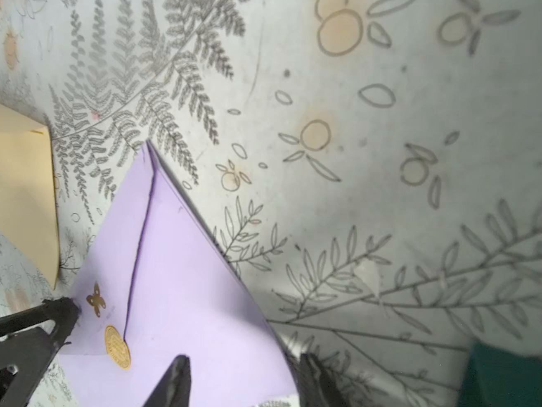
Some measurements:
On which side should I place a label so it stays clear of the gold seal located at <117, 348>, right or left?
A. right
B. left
A
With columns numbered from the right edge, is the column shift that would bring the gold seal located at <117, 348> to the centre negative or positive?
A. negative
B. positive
A
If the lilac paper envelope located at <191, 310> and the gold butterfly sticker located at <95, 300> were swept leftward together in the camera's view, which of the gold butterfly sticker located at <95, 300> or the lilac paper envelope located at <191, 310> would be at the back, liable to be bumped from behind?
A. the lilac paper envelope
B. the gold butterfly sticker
A
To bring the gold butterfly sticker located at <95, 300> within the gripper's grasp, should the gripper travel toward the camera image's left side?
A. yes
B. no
A
